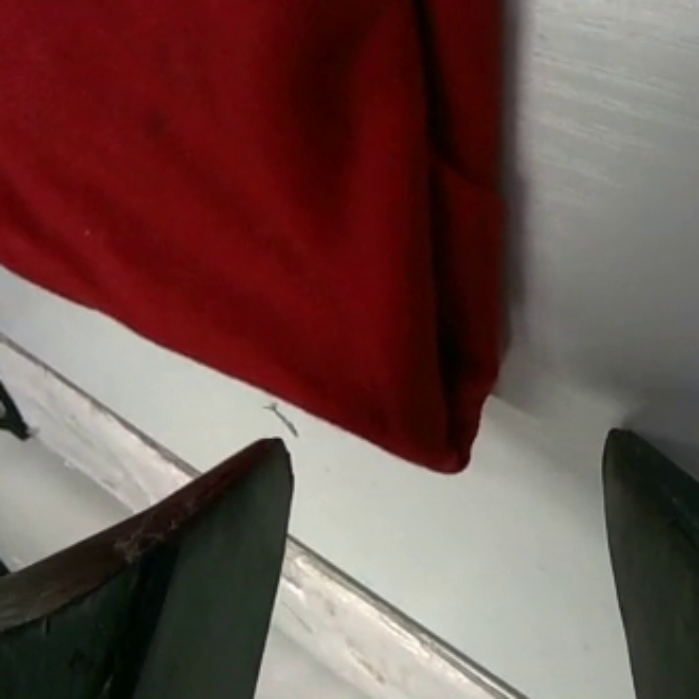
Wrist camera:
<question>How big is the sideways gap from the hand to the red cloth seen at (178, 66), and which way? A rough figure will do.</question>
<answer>left 39 mm</answer>
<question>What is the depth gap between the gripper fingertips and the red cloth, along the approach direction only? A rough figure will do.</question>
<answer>30 mm</answer>
